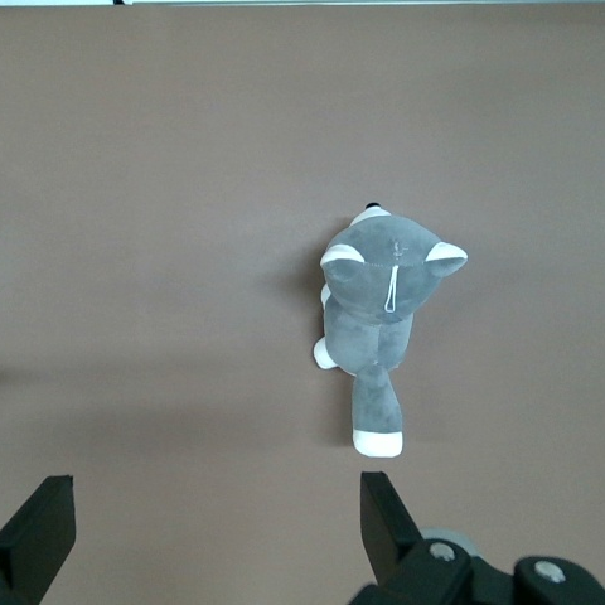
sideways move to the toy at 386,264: 5.6 inches to the right.
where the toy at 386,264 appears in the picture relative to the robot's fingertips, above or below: Above.
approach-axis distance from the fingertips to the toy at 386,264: 12.1 inches.
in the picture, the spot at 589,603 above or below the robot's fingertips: Below.
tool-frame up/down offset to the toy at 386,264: 2.5 inches up.
